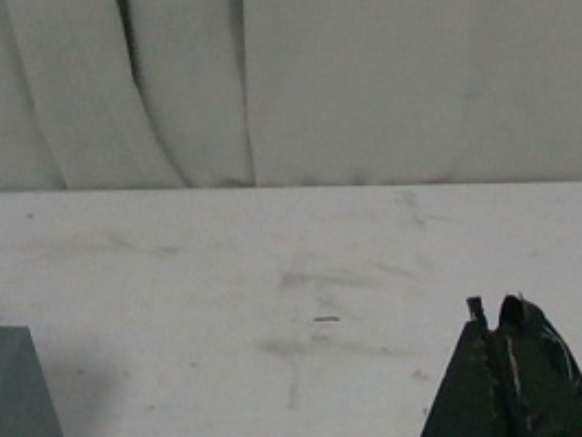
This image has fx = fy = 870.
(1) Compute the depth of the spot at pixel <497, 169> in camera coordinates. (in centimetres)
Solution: Approximately 59 centimetres.
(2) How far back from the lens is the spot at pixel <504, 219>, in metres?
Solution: Approximately 0.57 metres.
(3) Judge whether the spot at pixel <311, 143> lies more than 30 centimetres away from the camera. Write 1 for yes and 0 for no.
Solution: 1
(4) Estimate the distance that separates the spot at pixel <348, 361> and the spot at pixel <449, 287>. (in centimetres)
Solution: Approximately 8 centimetres.
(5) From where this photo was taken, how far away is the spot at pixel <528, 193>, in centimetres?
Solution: Approximately 59 centimetres.
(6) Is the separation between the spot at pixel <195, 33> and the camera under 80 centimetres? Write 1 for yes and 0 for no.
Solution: 1
